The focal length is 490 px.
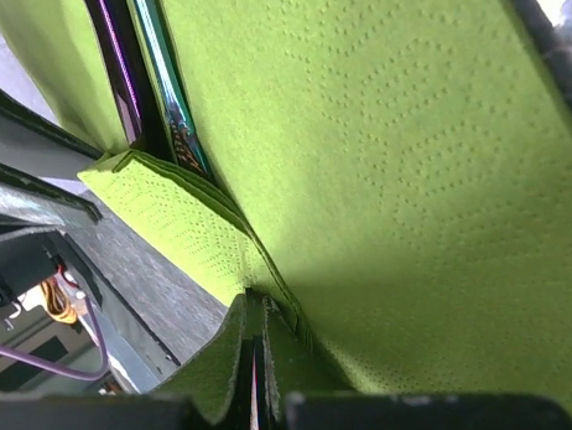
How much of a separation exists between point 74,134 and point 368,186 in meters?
0.165

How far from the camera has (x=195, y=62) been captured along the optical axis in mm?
103

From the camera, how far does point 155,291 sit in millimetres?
274

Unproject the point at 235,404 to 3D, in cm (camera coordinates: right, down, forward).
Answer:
(-0.7, 2.7, 6.9)

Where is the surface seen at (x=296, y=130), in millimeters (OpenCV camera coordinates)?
(2, -15, 90)

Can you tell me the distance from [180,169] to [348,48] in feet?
0.235

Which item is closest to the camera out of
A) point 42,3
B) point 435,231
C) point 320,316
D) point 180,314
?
point 435,231

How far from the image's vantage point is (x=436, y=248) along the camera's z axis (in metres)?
0.079

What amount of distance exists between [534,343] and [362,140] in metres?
0.041

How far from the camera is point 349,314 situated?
11.0 cm

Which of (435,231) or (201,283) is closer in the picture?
(435,231)

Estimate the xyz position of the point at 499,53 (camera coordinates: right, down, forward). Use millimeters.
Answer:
(24, -18, 56)

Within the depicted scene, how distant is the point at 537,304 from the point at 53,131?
17.3cm

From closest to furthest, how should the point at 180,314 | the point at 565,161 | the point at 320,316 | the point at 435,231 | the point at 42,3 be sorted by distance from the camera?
the point at 565,161, the point at 435,231, the point at 320,316, the point at 42,3, the point at 180,314

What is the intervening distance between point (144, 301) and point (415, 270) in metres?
0.268

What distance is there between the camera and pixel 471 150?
6.5 centimetres

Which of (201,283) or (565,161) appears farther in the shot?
(201,283)

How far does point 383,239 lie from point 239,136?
39 millimetres

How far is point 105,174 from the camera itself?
158 mm

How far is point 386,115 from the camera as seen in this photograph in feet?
0.237

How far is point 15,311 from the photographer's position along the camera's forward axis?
0.482 m

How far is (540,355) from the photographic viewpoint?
2.93 inches

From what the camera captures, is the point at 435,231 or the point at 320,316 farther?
the point at 320,316
